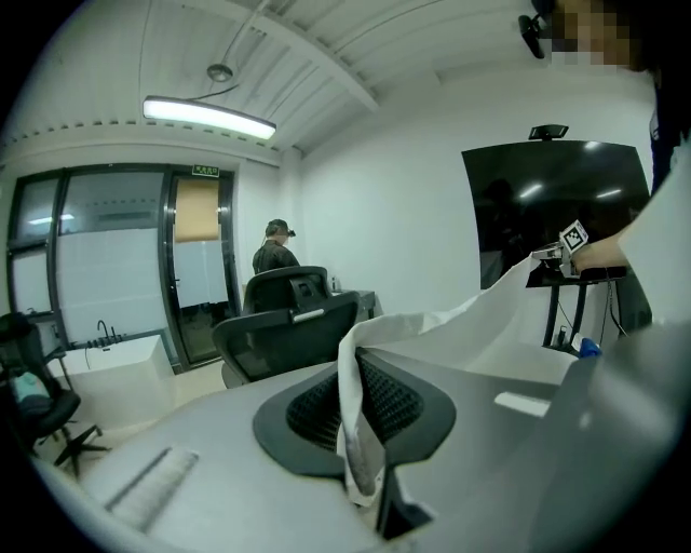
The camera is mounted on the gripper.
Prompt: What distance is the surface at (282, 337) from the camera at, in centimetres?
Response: 45.7 cm

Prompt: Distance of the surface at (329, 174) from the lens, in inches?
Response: 71.7 in

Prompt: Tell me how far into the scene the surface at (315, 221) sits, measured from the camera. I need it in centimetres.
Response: 205.3 cm

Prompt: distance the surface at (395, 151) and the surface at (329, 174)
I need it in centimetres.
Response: 85.8 cm

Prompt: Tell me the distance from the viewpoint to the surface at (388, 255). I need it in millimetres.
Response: 1472 mm

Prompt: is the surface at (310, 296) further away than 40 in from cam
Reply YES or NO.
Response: NO

